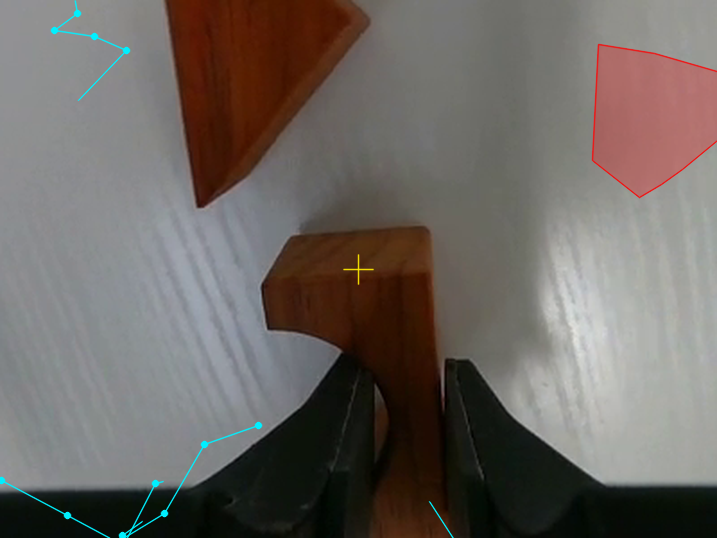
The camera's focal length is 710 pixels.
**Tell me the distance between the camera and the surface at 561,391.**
155 mm

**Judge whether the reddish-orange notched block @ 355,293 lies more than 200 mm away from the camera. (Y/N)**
N

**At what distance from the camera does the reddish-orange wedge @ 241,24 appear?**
116 mm

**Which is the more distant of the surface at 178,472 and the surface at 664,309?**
the surface at 178,472

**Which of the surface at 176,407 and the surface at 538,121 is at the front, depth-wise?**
the surface at 538,121

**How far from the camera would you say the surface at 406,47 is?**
136 mm

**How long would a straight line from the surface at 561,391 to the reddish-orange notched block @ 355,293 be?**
60 mm

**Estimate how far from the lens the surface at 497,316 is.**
151 mm

